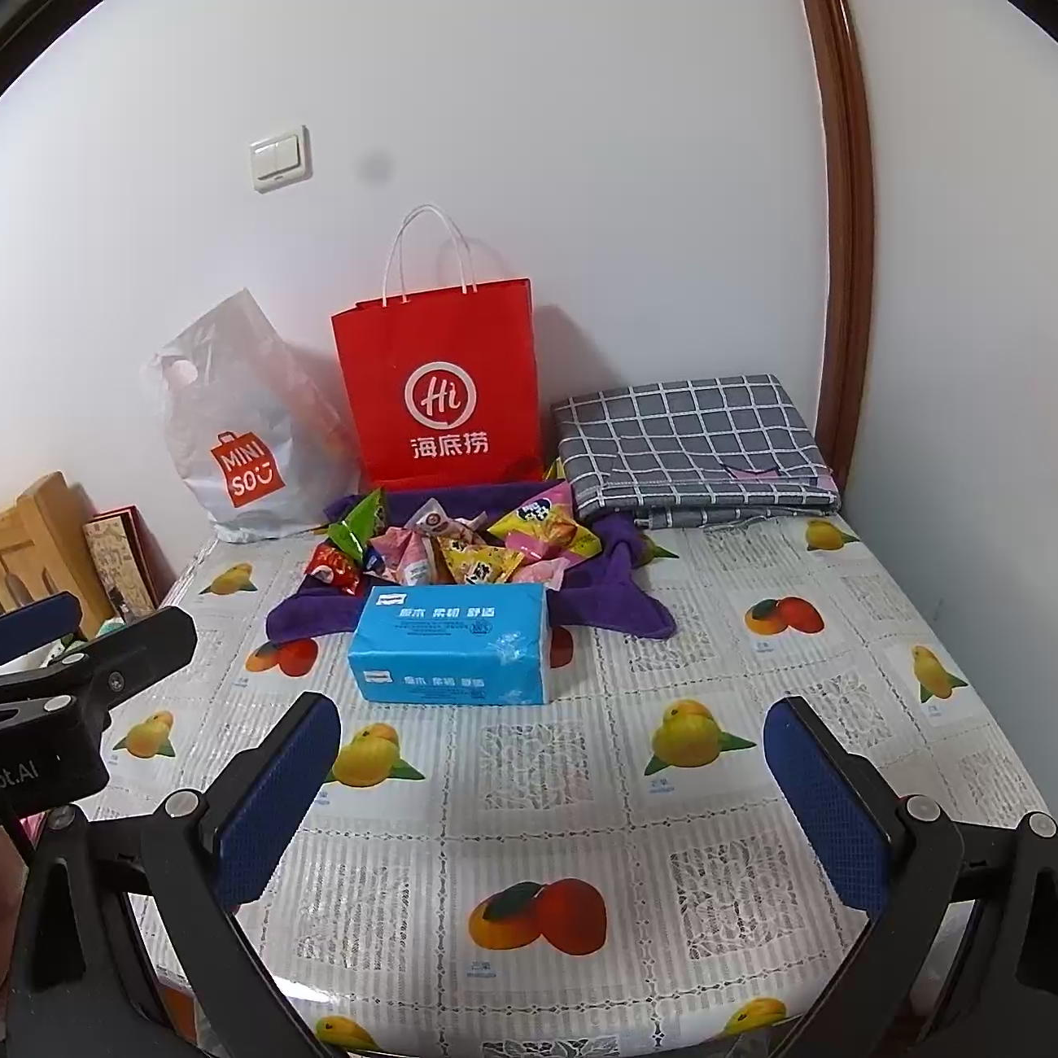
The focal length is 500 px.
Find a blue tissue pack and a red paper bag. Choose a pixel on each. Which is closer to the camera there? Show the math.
Blue tissue pack: at (431, 644), depth ≈ 36.6 cm
Red paper bag: at (441, 380), depth ≈ 54.2 cm
Compare the depths: 36.6 < 54.2
Closer to the camera: blue tissue pack
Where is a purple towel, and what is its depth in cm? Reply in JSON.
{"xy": [599, 592], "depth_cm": 43.9}
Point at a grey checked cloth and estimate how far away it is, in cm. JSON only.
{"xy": [703, 449], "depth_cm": 62.2}
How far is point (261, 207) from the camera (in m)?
0.49
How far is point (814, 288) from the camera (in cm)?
61.2
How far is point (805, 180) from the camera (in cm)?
51.3
